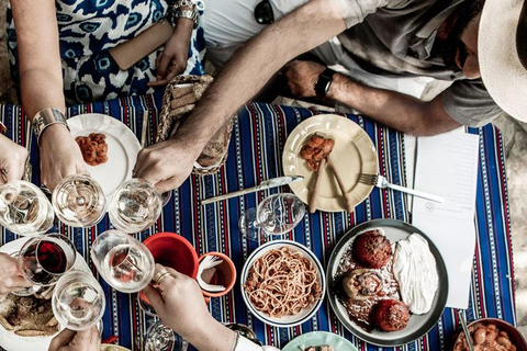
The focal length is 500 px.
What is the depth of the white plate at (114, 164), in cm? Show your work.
Edge pixels: (68, 118), (110, 201)
Physical size across the line of sight ~ 31.9 cm
Apparent size = sqrt((110 - 68)**2 + (201 - 118)**2) = 93 px
Depth = focal length * physical size / apparent size = 500 * 31.9 / 93 = 171.5 cm
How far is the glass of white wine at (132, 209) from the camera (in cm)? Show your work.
Edge pixels: (134, 177), (134, 233)
Physical size across the line of sight ~ 16.2 cm
Apparent size = 233 - 177 = 56 px
Depth = focal length * physical size / apparent size = 500 * 16.2 / 56 = 144.6 cm
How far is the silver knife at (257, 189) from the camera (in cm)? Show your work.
Edge pixels: (201, 200), (302, 176)
Physical size across the line of sight ~ 37.4 cm
Apparent size = sqrt((302 - 201)**2 + (200 - 176)**2) = 104 px
Depth = focal length * physical size / apparent size = 500 * 37.4 / 104 = 179.8 cm
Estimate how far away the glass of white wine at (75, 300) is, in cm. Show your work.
Edge pixels: (78, 269), (78, 331)
Physical size across the line of sight ~ 17.4 cm
Apparent size = 331 - 269 = 62 px
Depth = focal length * physical size / apparent size = 500 * 17.4 / 62 = 140.3 cm
